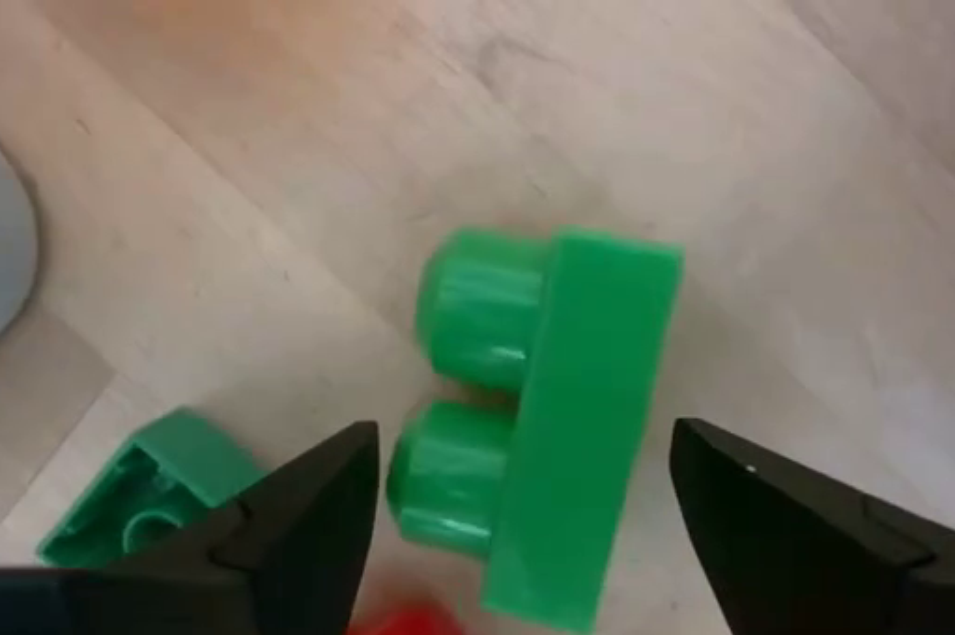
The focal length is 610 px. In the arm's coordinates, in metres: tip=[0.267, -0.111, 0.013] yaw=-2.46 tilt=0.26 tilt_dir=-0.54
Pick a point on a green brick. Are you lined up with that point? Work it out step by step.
Green brick: pixel (546, 449)
Where the gripper would land: (523, 444)
Gap right in the image ≈ 0.003 m
Gap up in the image ≈ 0.004 m
Image right, in the arm's axes = (cos(yaw), sin(yaw)) = (cos(-2.46), sin(-2.46)) = (-0.777, -0.630)
Image up, in the arm's axes = (-sin(yaw), cos(yaw)) = (0.630, -0.777)
Move = gap right · image right + gap up · image up = 0.003 · (-0.777, -0.630) + 0.004 · (0.630, -0.777) = (0.000, -0.005) m
Target = tip + move = (0.267, -0.111) + (0.000, -0.005) = (0.267, -0.116) m
Distance to move = √(0.000² + (-0.005)²) = 0.005 m
Lined up (within 0.02 m)? 0.005 < 0.02, so yes
